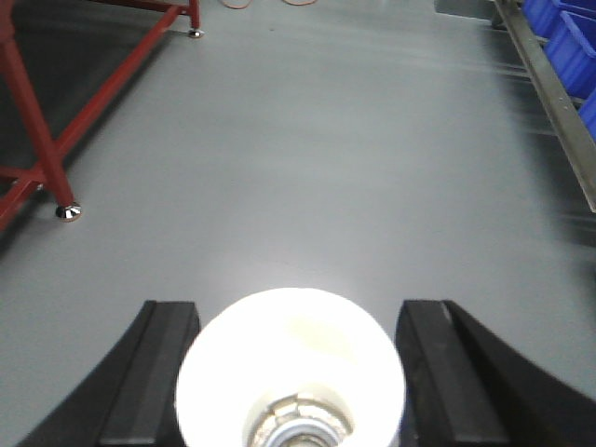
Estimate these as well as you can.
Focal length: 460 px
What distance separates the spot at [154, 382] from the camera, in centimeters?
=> 9.9 cm
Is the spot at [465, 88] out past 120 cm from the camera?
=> yes
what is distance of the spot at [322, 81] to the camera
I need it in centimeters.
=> 234.4 cm
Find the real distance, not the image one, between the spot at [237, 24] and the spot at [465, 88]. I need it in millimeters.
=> 1329 mm
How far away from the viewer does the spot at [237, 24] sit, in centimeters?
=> 273.1 cm
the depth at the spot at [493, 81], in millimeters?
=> 2549 mm
